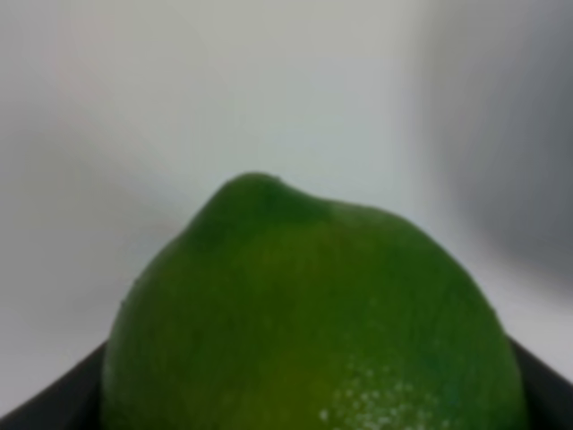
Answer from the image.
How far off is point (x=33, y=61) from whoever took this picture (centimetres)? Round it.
Approximately 19 centimetres
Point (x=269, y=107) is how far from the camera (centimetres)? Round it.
Approximately 19 centimetres
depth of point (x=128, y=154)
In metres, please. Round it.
Approximately 0.19 metres
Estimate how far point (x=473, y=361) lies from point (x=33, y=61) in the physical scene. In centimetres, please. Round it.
Approximately 18 centimetres
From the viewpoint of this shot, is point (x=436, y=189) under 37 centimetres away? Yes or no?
Yes
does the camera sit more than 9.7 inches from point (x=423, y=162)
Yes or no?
No
